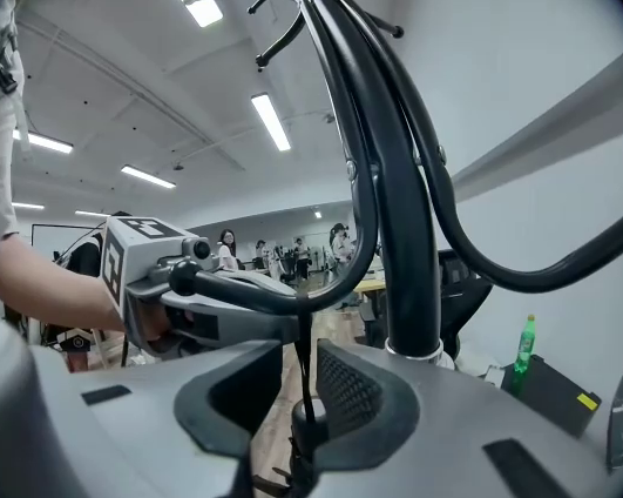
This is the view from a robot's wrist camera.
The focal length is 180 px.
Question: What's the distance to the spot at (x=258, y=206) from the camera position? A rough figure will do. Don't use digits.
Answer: Four hundred seven centimetres

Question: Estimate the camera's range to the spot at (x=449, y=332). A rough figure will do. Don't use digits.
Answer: Seventy-two centimetres

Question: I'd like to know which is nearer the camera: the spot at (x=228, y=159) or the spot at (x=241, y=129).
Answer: The spot at (x=241, y=129)

